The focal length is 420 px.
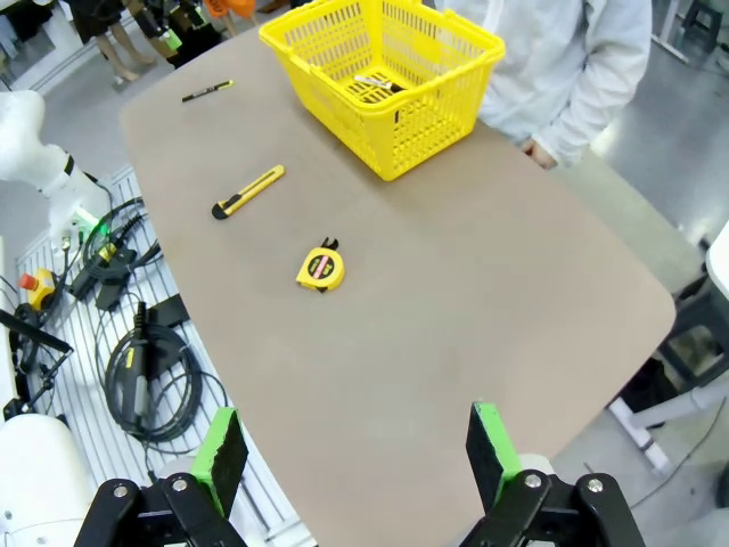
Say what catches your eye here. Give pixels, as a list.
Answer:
- slim white marker (376, 83)

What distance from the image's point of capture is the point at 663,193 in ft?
4.715

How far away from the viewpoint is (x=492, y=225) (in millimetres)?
574

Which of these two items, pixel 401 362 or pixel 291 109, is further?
pixel 291 109

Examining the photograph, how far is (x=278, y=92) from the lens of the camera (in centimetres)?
86.2

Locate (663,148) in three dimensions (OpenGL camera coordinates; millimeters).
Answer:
(1468, 653, -1508)

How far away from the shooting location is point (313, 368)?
57.2 cm

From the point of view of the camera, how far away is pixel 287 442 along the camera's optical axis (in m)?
0.536

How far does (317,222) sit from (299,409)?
0.983 ft

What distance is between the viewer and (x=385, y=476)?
1.577 feet

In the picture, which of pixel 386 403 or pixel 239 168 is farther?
pixel 239 168

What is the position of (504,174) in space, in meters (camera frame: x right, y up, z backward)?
(0.231, 0.172, -0.599)

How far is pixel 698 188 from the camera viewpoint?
1.385 metres

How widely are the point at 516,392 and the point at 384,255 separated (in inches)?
10.65

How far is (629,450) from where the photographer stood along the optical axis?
1.129m

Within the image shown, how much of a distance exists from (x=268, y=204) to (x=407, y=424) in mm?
450

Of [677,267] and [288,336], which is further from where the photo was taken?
[677,267]

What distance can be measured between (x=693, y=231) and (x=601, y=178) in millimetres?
481
